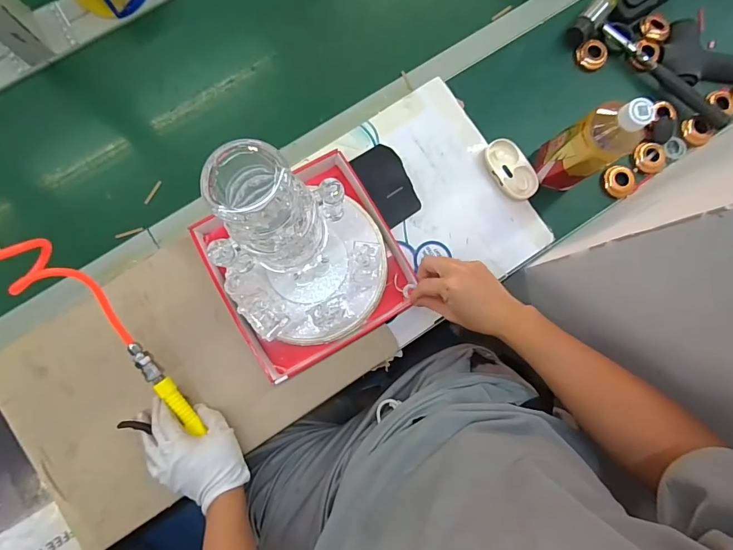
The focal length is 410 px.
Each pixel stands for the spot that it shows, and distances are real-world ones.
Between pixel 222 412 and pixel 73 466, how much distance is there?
0.20 m

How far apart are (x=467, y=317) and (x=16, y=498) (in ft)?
2.07

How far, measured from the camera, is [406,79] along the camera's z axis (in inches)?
24.62

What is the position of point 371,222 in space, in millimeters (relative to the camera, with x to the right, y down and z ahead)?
(6, -72, 556)

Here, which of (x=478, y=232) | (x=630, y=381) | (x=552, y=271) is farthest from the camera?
(x=478, y=232)

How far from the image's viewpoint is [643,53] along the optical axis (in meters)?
0.62

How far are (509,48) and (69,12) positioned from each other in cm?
67.6

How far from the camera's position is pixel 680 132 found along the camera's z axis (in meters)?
0.63

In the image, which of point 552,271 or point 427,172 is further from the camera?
point 427,172

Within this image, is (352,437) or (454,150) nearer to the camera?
(352,437)

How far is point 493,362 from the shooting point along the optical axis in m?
0.57

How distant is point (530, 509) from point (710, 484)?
110 mm

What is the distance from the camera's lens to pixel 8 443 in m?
0.55

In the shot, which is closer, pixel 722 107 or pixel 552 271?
pixel 552 271

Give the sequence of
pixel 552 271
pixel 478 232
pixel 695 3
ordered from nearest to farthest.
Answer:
1. pixel 552 271
2. pixel 478 232
3. pixel 695 3

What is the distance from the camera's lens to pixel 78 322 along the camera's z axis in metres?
0.56

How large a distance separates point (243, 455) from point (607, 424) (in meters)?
0.44

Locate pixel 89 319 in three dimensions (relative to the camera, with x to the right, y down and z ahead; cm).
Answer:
(-38.1, 6.2, 55.9)

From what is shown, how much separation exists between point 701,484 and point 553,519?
9.8cm

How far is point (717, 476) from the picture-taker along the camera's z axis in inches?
10.17

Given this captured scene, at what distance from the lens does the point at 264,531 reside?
52.6 centimetres

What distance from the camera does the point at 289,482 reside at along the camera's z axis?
544mm

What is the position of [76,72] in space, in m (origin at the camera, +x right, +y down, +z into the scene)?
(-0.447, -0.312, 0.626)
